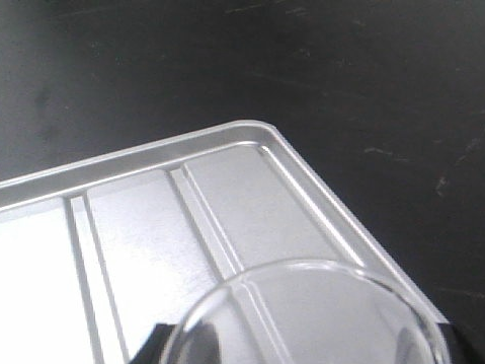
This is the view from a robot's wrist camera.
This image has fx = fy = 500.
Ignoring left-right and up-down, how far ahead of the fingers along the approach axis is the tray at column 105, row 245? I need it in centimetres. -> I'd say 7.5 cm.
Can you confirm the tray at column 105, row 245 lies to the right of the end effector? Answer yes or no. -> No.
